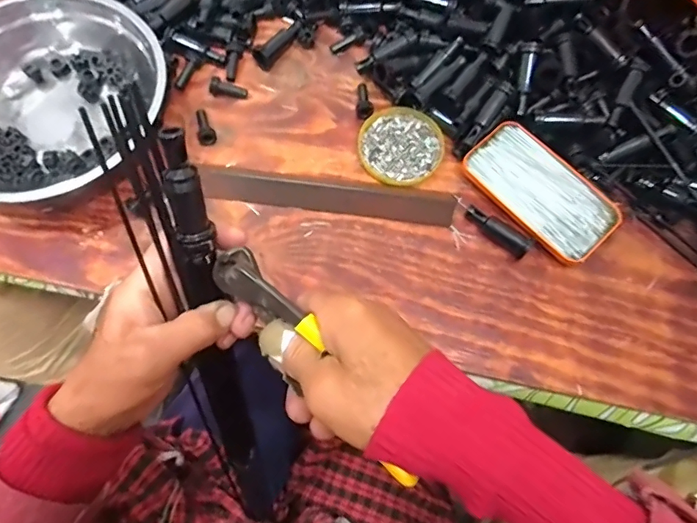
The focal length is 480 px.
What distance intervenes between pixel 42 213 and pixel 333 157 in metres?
0.281

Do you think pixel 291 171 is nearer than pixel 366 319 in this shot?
No

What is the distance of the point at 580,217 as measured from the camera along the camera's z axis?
1.508ft

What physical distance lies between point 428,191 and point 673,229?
23.8cm

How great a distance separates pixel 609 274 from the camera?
1.472 ft

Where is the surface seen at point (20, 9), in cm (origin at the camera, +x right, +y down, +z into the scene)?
(-31.7, -24.3, 45.7)

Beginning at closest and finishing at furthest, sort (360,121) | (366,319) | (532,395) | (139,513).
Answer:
(366,319) < (139,513) < (532,395) < (360,121)

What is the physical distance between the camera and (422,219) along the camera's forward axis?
1.517 feet

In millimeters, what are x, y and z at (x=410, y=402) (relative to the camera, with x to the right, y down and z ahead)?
(27, 61, 209)

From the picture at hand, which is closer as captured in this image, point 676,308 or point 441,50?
point 676,308

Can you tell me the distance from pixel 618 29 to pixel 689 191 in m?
0.173

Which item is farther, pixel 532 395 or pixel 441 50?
pixel 441 50

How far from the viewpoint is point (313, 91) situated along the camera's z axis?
0.504m

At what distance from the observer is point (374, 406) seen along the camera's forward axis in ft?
0.699

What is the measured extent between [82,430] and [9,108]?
37.0 centimetres

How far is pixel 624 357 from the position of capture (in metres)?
0.429

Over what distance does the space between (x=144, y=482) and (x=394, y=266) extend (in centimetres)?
29.1

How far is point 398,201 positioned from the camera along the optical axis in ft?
1.530

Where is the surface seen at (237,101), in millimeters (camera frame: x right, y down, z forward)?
(-115, -167, 496)

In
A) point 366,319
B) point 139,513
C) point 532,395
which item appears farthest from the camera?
point 532,395

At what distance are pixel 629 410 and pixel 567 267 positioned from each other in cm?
13.6

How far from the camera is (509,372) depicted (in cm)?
41.8

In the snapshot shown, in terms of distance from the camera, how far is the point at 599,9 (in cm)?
48.9
